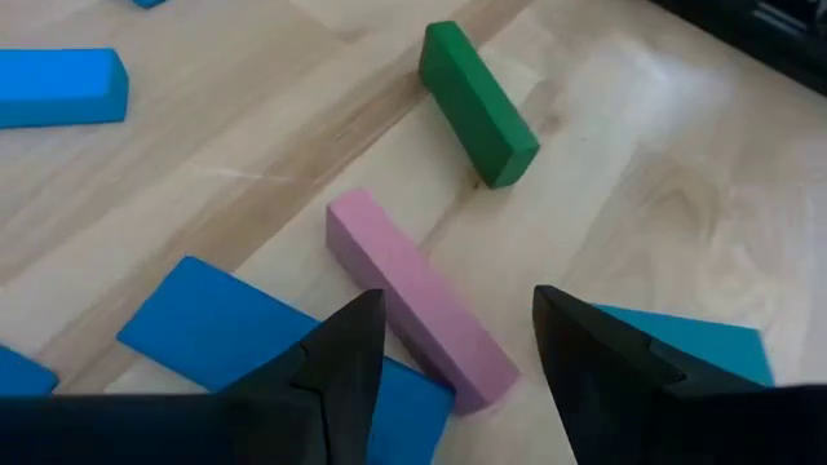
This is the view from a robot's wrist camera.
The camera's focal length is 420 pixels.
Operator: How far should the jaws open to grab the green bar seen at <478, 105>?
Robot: 27 millimetres.
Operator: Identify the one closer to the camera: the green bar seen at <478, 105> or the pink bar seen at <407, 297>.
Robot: The pink bar.
